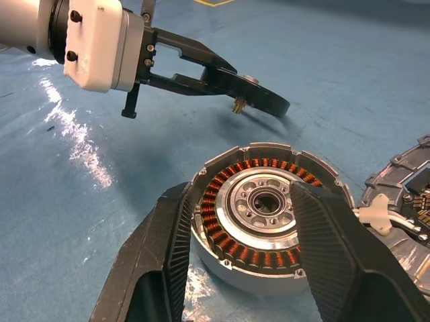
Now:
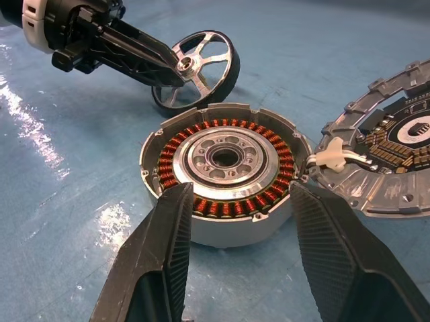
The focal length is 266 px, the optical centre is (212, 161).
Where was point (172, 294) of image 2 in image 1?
on the gripper
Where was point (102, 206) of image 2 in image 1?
hidden
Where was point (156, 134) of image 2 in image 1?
[199, 173]
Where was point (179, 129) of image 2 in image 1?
[221, 168]
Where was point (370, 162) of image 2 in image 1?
[418, 229]
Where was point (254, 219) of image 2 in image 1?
[295, 276]
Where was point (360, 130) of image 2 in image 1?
[407, 189]
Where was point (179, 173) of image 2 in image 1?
[221, 217]
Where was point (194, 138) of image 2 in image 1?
[236, 179]
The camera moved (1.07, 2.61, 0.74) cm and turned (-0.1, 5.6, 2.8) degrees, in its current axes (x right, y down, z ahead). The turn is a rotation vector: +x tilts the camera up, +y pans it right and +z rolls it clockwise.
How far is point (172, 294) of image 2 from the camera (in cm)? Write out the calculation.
Same point in image 1: it moves with the camera, so can't triangulate
Estimated depth ≈ 6.6 cm
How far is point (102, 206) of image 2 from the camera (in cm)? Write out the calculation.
Same point in image 1: hidden, so can't triangulate
Estimated depth ≈ 17.3 cm
